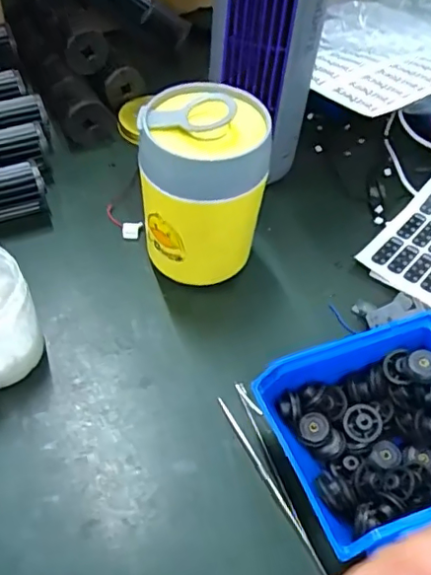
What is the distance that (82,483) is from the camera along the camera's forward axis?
1.154 ft

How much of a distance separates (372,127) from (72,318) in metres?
0.38

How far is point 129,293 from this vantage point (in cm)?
47.0

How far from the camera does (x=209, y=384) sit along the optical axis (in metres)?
0.41

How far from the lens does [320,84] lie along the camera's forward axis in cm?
52.4

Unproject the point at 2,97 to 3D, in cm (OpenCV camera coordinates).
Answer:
(-21.4, -18.9, 56.0)

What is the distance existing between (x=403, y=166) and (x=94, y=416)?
390mm

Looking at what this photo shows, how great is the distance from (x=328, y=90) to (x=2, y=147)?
0.998ft

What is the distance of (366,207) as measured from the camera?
0.54 meters

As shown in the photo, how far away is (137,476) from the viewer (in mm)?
357

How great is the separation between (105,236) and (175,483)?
0.24 m

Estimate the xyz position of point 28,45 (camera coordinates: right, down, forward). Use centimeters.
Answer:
(-21.4, -27.4, 64.6)

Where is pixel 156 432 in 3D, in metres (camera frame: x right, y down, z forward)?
(-0.042, 0.102, 0.380)

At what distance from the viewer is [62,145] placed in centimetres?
59.4

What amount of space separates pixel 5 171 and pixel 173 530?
335 mm

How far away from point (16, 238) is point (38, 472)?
0.747 feet

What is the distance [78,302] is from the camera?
0.46m

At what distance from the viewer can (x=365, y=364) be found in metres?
0.38

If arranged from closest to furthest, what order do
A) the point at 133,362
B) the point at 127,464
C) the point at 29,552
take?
1. the point at 29,552
2. the point at 127,464
3. the point at 133,362

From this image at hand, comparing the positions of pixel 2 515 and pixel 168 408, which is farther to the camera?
pixel 168 408

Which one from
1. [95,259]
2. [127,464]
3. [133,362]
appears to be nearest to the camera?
[127,464]

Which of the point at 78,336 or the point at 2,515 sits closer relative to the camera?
the point at 2,515

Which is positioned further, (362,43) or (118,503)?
(362,43)
